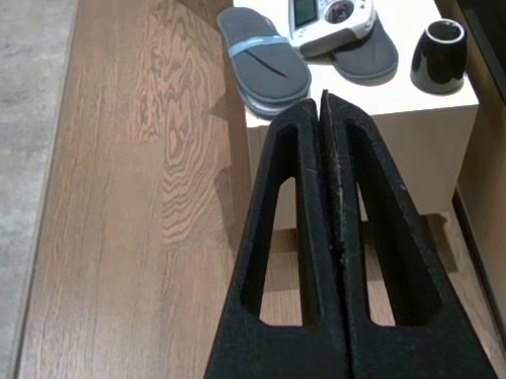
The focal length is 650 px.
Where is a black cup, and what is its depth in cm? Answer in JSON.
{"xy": [438, 66], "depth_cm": 106.9}
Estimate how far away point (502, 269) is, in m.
1.181
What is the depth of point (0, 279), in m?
1.325
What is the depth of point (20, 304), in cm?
128.3
